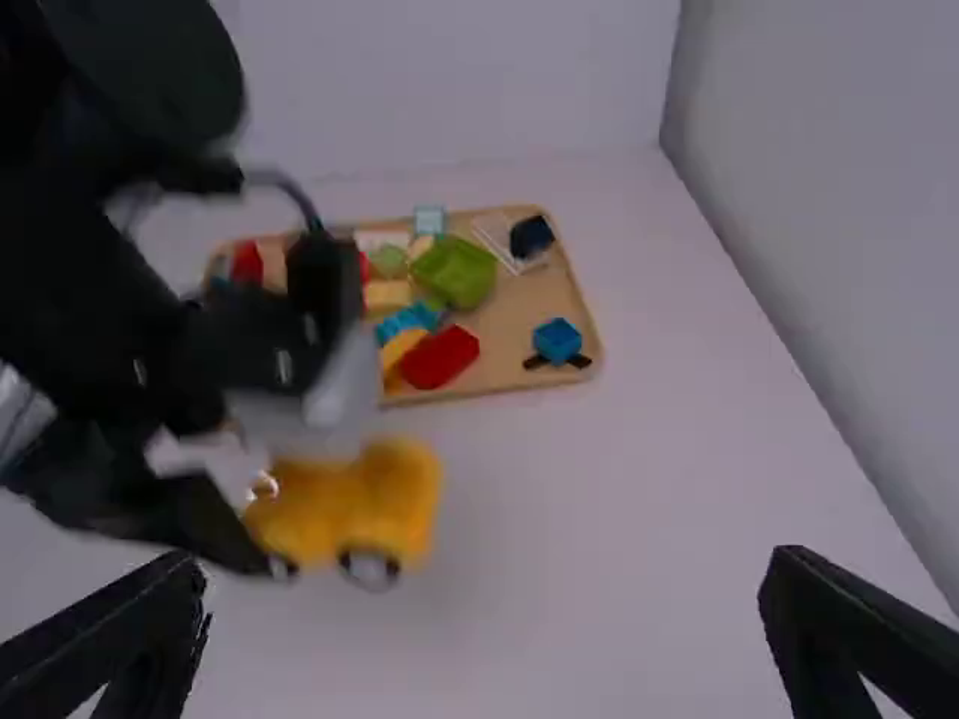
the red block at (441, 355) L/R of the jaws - left
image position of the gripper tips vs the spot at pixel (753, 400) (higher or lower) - lower
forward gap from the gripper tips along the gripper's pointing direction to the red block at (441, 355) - 38.8 cm
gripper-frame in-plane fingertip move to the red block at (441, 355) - 3.7 cm left, 13.9 cm down
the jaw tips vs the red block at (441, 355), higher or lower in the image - lower
